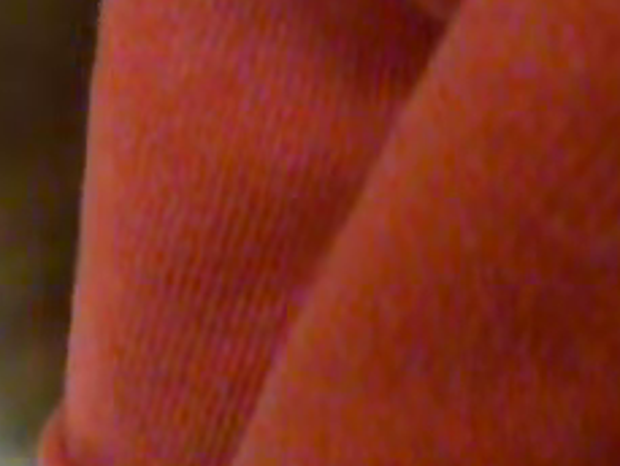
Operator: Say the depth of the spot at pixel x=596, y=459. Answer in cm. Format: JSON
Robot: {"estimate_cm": 7.0}
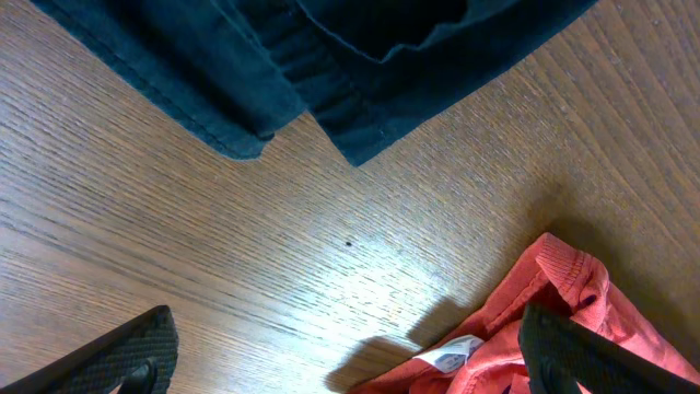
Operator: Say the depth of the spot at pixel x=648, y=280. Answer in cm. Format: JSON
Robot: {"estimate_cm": 20.9}
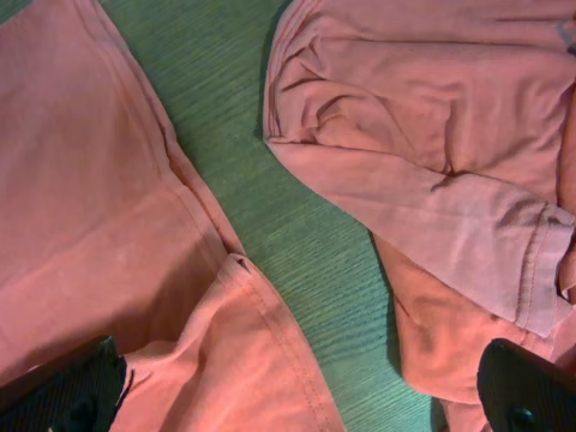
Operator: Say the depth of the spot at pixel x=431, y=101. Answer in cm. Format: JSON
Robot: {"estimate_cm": 23.0}
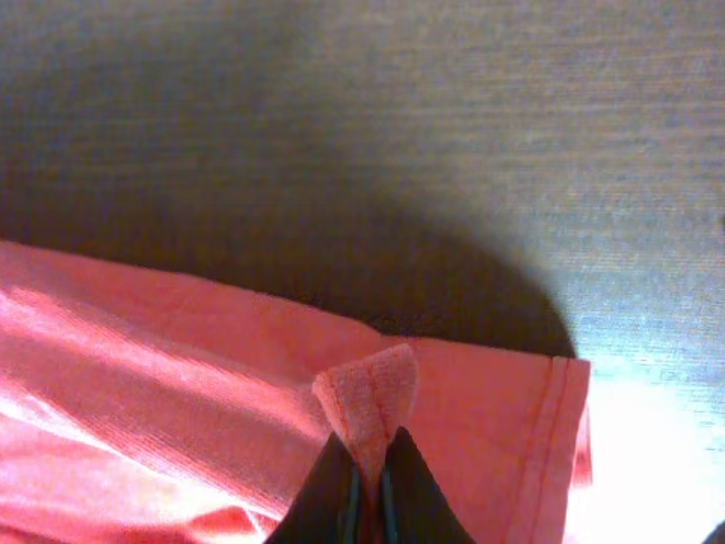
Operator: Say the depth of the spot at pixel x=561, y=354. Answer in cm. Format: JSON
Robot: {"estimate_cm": 21.4}
